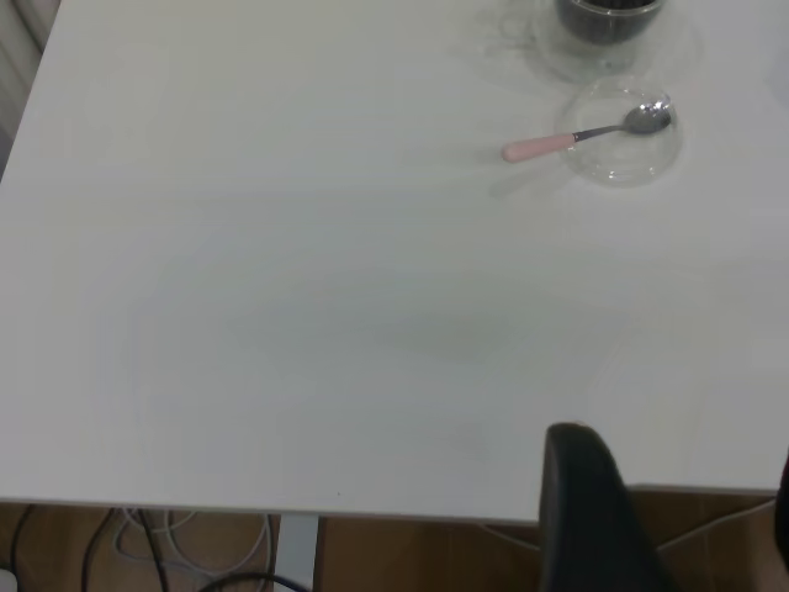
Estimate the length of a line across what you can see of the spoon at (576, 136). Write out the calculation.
Real size ≈ 12.7 cm
Opposite edges: (502, 155), (669, 113)
Size in the image = √((669 - 502)² + (155 - 113)²) = 172 px
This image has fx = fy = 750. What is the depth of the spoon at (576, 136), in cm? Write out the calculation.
Depth = focal length × real size / size in the image = 750 × 12.7 / 172 = 55.4 cm
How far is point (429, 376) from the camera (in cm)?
48.3
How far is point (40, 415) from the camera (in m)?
0.484
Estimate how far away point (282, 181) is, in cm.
54.9
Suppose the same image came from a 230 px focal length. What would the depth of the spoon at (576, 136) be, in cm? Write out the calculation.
Depth = focal length × real size / size in the image = 230 × 12.7 / 172 = 17.0 cm
